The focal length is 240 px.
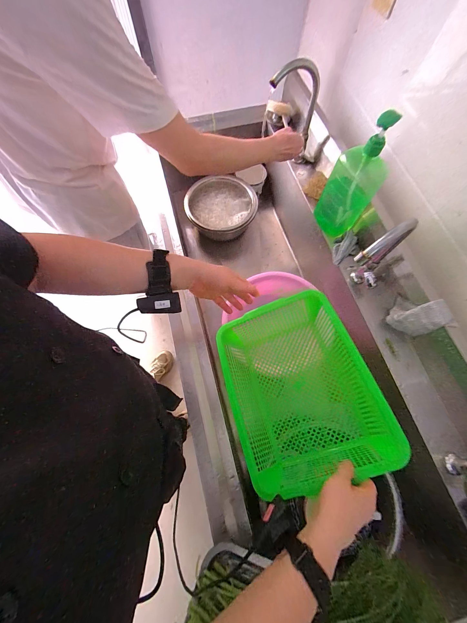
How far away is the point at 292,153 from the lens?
2.134 ft

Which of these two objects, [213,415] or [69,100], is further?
[213,415]

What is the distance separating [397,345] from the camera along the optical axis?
22.61 inches

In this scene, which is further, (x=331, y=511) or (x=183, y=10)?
(x=183, y=10)

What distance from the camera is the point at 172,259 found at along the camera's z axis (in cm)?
39.1

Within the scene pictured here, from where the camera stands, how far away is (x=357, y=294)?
0.65m

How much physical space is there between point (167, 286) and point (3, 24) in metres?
0.36

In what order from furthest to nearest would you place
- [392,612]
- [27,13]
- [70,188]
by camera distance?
1. [70,188]
2. [392,612]
3. [27,13]

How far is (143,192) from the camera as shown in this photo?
0.74m

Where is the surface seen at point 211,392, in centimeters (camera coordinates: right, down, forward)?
(-5.4, 19.8, 58.0)

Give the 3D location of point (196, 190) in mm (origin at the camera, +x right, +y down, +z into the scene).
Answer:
(-139, -452, 883)

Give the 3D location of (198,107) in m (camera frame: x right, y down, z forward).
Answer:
(-0.164, -0.966, 1.116)

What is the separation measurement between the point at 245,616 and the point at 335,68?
4.357ft

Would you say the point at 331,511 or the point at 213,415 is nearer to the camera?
the point at 331,511

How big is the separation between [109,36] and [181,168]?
8.18 inches

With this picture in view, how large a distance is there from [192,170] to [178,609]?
0.79 meters

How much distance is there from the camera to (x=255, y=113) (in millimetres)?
835

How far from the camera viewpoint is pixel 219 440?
1.728ft

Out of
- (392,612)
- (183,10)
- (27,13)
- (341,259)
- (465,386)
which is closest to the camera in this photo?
(27,13)

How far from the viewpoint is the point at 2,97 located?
0.37m

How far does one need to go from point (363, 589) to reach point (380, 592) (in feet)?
0.08

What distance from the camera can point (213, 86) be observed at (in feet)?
3.44

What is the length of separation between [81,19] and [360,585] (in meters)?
0.90
